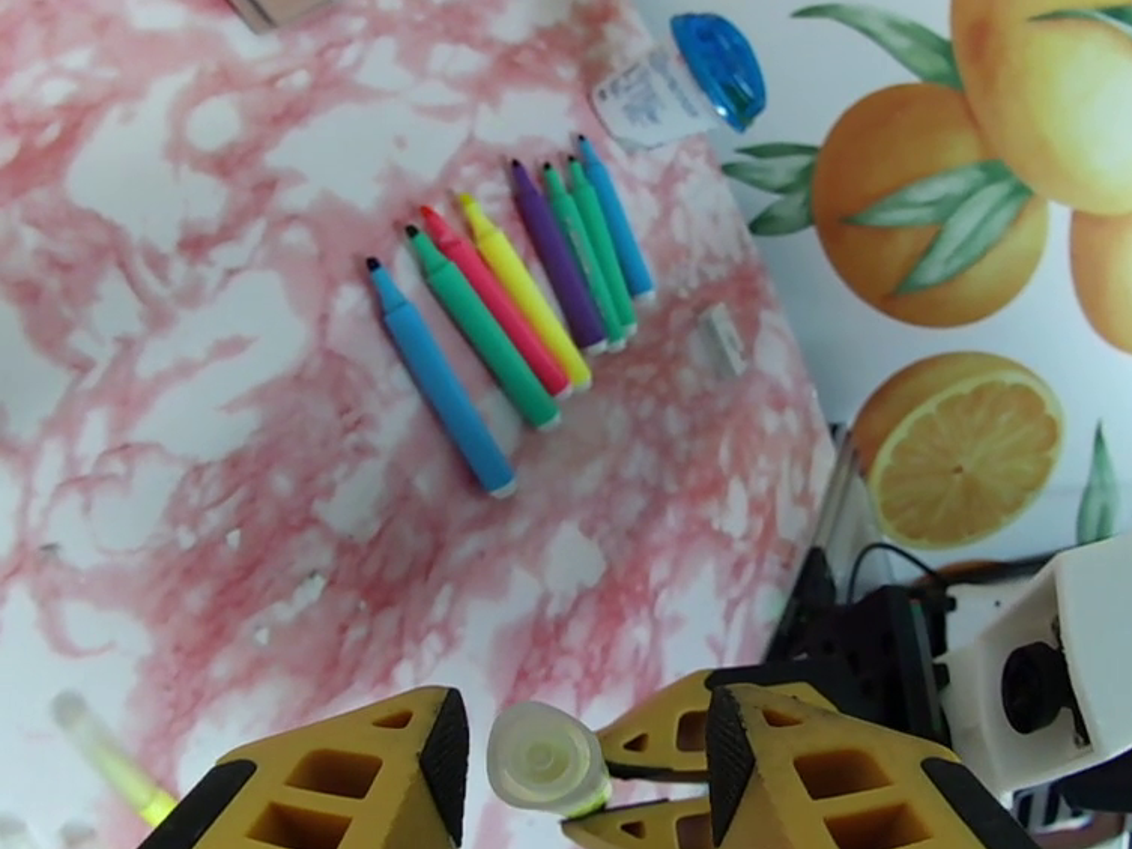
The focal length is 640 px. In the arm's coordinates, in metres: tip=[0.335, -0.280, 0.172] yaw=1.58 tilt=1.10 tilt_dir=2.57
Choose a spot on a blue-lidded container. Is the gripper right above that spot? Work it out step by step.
Blue-lidded container: pixel (695, 84)
Going straight down, the gripper lands at: (257, 645)
Error right in the picture ≈ 0.183 m
Error up in the picture ≈ 0.347 m
Picture right, in the arm's axes = (cos(yaw), sin(yaw)) = (cos(1.58), sin(1.58)) = (-0.009, 1.000)
Picture up, in the arm's axes = (-sin(yaw), cos(yaw)) = (-1.000, -0.009)
Move = error right × picture right + error up × picture up = 0.183 × (-0.009, 1.000) + 0.347 × (-1.000, -0.009) = (-0.349, 0.180) m
Target = tip + move = (0.335, -0.280) + (-0.349, 0.180) = (-0.014, -0.100) m
Distance to move = √((-0.349)² + 0.180²) = 0.393 m
Lined up (within 0.02 m)? 0.393 ≥ 0.02, so no
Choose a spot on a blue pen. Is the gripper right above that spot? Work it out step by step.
Blue pen: pixel (432, 373)
Going straight down, the gripper lands at: (257, 645)
Error right in the picture ≈ 0.064 m
Error up in the picture ≈ 0.122 m
Picture right, in the arm's axes = (cos(yaw), sin(yaw)) = (cos(1.58), sin(1.58)) = (-0.009, 1.000)
Picture up, in the arm's axes = (-sin(yaw), cos(yaw)) = (-1.000, -0.009)
Move = error right × picture right + error up × picture up = 0.064 × (-0.009, 1.000) + 0.122 × (-1.000, -0.009) = (-0.123, 0.063) m
Target = tip + move = (0.335, -0.280) + (-0.123, 0.063) = (0.212, -0.217) m
Distance to move = √((-0.123)² + 0.063²) = 0.138 m
Lined up (within 0.02 m)? 0.138 ≥ 0.02, so no
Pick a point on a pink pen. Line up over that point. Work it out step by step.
Pink pen: pixel (457, 248)
Going straight down, the gripper lands at: (257, 645)
Error right in the picture ≈ 0.068 m
Error up in the picture ≈ 0.187 m
Picture right, in the arm's axes = (cos(yaw), sin(yaw)) = (cos(1.58), sin(1.58)) = (-0.009, 1.000)
Picture up, in the arm's axes = (-sin(yaw), cos(yaw)) = (-1.000, -0.009)
Move = error right × picture right + error up × picture up = 0.068 × (-0.009, 1.000) + 0.187 × (-1.000, -0.009) = (-0.188, 0.066) m
Target = tip + move = (0.335, -0.280) + (-0.188, 0.066) = (0.147, -0.214) m
Distance to move = √((-0.188)² + 0.066²) = 0.199 m
Already lined up (within 0.02 m)? 0.199 ≥ 0.02, so no
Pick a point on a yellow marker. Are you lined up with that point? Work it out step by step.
Yellow marker: pixel (495, 245)
Going straight down, the gripper lands at: (257, 645)
Error right in the picture ≈ 0.090 m
Error up in the picture ≈ 0.199 m
Picture right, in the arm's axes = (cos(yaw), sin(yaw)) = (cos(1.58), sin(1.58)) = (-0.009, 1.000)
Picture up, in the arm's axes = (-sin(yaw), cos(yaw)) = (-1.000, -0.009)
Move = error right × picture right + error up × picture up = 0.090 × (-0.009, 1.000) + 0.199 × (-1.000, -0.009) = (-0.200, 0.088) m
Target = tip + move = (0.335, -0.280) + (-0.200, 0.088) = (0.135, -0.192) m
Distance to move = √((-0.200)² + 0.088²) = 0.219 m
Lined up (within 0.02 m)? 0.219 ≥ 0.02, so no
